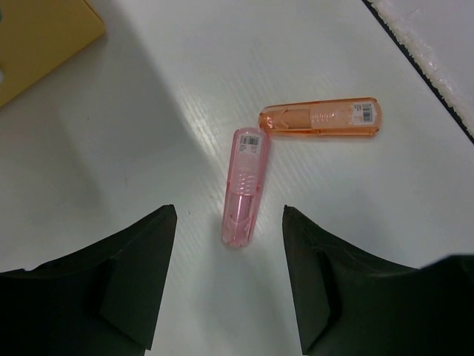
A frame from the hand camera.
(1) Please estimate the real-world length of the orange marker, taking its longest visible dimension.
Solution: ~8.6 centimetres
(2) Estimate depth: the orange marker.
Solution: ~20.6 centimetres
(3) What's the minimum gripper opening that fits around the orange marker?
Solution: ~2.5 centimetres
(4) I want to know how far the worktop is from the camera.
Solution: ~23.6 centimetres
